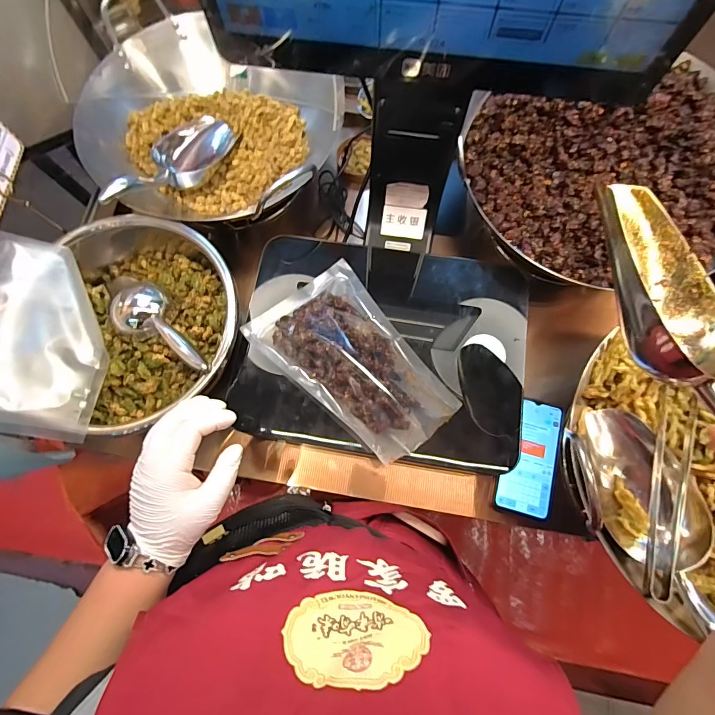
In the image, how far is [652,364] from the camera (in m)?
0.30

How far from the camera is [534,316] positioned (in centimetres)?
68.0

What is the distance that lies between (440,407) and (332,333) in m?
0.15

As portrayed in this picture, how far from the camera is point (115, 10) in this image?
534 mm

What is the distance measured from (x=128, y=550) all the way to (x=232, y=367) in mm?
240

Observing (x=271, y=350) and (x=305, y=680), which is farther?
(x=271, y=350)

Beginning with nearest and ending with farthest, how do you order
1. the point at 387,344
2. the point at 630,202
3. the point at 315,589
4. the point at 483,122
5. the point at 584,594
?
the point at 315,589, the point at 630,202, the point at 387,344, the point at 483,122, the point at 584,594

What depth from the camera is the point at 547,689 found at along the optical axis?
0.742ft

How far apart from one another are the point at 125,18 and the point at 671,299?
755 mm

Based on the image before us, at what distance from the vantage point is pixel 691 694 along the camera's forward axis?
0.26m

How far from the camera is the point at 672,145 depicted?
1.614 feet

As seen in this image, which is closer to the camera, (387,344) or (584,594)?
(387,344)

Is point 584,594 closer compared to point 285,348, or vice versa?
point 285,348

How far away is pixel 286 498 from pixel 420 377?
0.21m

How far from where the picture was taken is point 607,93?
0.50 metres

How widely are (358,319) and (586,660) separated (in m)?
1.14

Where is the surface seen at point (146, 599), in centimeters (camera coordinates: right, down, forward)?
(-17.4, 20.0, 31.5)

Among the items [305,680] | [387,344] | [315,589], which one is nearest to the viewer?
[305,680]

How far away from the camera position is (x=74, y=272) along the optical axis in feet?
1.60

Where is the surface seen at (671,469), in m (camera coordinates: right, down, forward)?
(0.339, 0.122, 0.424)

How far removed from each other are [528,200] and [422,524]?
43.8 cm

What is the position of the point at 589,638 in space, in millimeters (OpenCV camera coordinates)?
(599, 727, 1001)

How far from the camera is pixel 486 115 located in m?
0.53
